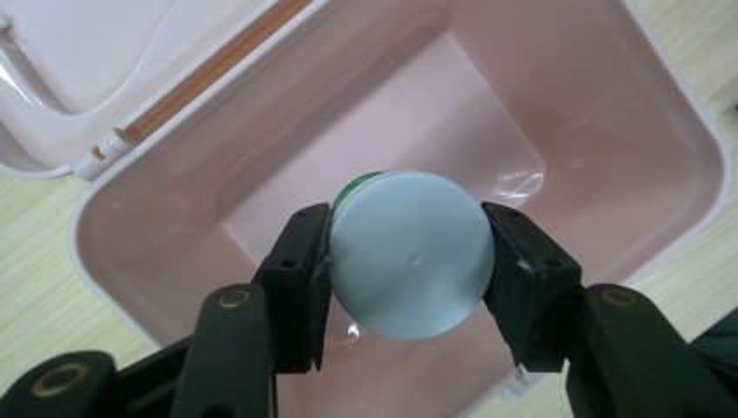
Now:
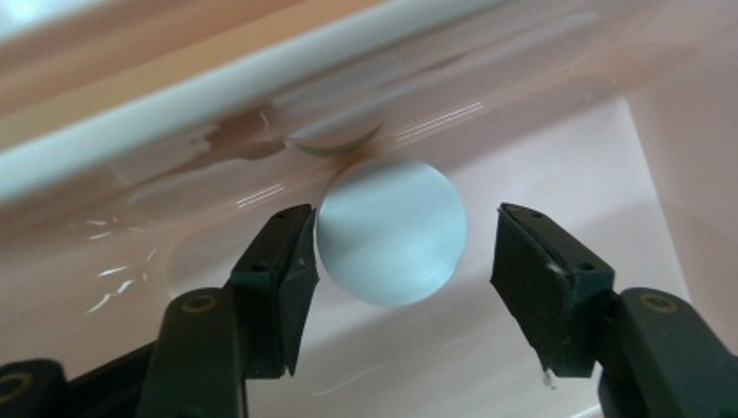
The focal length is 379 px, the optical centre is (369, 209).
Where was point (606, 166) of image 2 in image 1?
[451, 76]
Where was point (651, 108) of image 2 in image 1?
[463, 34]
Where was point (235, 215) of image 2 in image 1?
[243, 170]
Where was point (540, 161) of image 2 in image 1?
[409, 86]
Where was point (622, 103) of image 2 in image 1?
[448, 36]
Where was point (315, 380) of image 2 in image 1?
hidden
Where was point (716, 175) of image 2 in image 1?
[501, 62]
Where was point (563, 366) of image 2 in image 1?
on the gripper
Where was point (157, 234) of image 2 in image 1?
[203, 193]
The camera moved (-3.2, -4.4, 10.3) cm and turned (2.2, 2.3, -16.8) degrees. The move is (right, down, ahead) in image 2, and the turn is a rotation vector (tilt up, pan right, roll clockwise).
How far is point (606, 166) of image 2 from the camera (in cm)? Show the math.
Match in image 1: (451, 76)
Lens distortion: small
With the camera's turn undone = (451, 76) rotated by (-2.2, -2.3, 16.8) degrees = (467, 120)
Disparity in x = 467 - 606 = -139 px
Pixels from centre = 467 - 369 = 98 px
Depth = (focal length * move right - pixels from centre * move ahead) / disparity = (379 * (-3.2) - 98 * 10.3) / (-139) = (-1212.8 - 1009.4) / (-139) = -2222.2 / (-139) = 16.0 cm
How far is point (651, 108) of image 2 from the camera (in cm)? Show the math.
Match in image 1: (463, 34)
Lens distortion: small
With the camera's turn undone = (463, 34) rotated by (-2.2, -2.3, 16.8) degrees = (489, 84)
Disparity in x = 489 - 651 = -162 px
Pixels from centre = 489 - 369 = 120 px
Depth = (focal length * move right - pixels from centre * move ahead) / disparity = (379 * (-3.2) - 120 * 10.3) / (-162) = (-1212.8 - 1236) / (-162) = -2448.8 / (-162) = 15.1 cm
